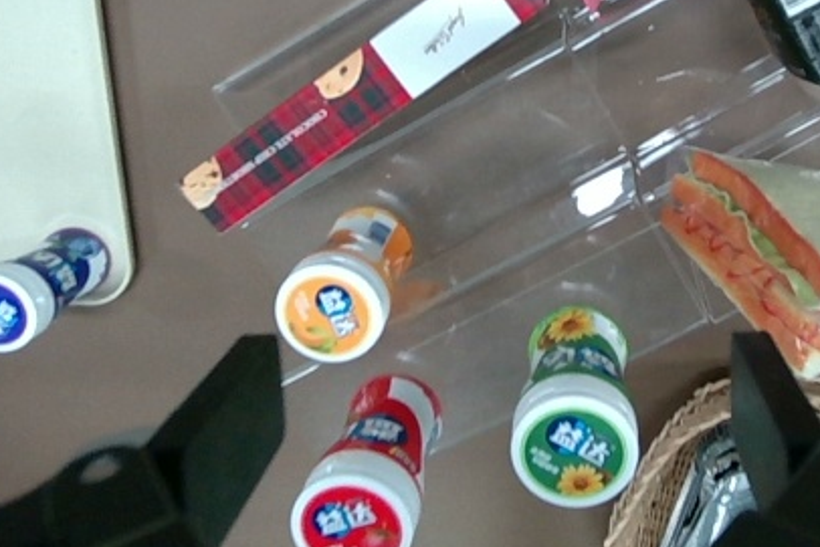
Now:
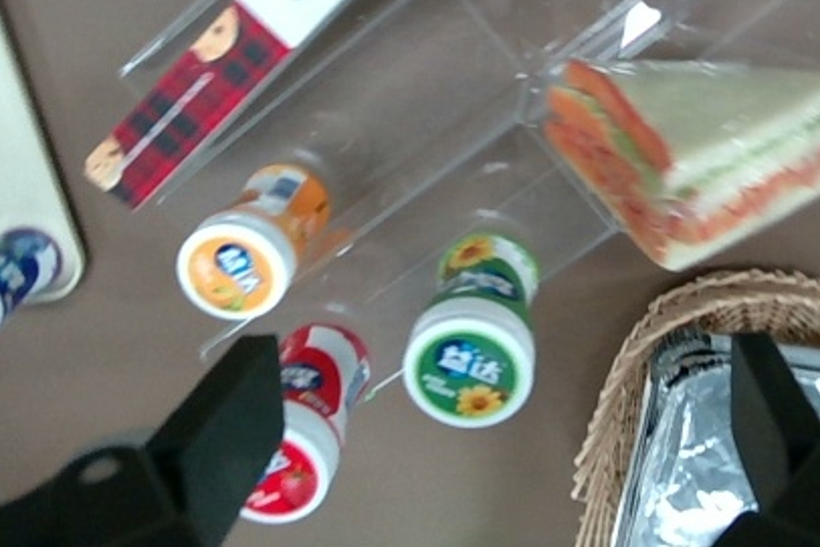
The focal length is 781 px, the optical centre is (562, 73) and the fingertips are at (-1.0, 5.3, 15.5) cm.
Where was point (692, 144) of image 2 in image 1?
out of view
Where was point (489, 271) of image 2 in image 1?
[593, 348]
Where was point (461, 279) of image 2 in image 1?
[567, 353]
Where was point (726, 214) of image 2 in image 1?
out of view
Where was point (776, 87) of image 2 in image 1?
out of view
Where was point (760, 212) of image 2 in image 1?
out of view
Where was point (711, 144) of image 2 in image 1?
out of view
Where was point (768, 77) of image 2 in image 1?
out of view
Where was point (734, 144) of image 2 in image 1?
out of view
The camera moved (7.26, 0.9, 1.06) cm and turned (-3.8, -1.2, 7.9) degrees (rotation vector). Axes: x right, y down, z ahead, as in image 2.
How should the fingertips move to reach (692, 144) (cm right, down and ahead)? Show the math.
In image 1: out of view, so can't triangulate
Estimated depth ~ 27.9 cm
Right of the camera = (x - centre x) * depth / focal length = (692 - 562) * 27.9 / 781 = 4.6 cm
Down from the camera = (y - centre y) * depth / focal length = (144 - 73) * 27.9 / 781 = 2.5 cm
Offset = (right, down, depth) - fingertips = (4.6, 2.5, 27.9) - (-1.0, 5.3, 15.5) = (5.6, -2.8, 12.4) cm
If I closed now, would that point be between the fingertips? no
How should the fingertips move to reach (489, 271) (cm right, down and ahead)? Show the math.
In image 1: (593, 348)
Lens distortion: small
Corrected for the turn = (593, 348) rotated by (3.8, 1.2, -7.9) degrees = (642, 284)
Disparity in x = 642 - 489 = 153 px
Pixels from centre = 642 - 562 = 80 px
Depth = (focal length * move right - pixels from centre * move ahead) / disparity = (781 * 7.26 - 80 * 1.06) / 153 = (5670.06 - 84.8) / 153 = 5585.26 / 153 = 36.5 cm
Right of the camera = (x - centre x) * depth / focal length = (489 - 562) * 36.5 / 781 = -3.4 cm
Down from the camera = (y - centre y) * depth / focal length = (271 - 73) * 36.5 / 781 = 9.3 cm
Offset = (right, down, depth) - fingertips = (-3.4, 9.3, 36.5) - (-1.0, 5.3, 15.5) = (-2.4, 4.0, 21.0) cm
If I closed now, would that point be between the fingertips? no
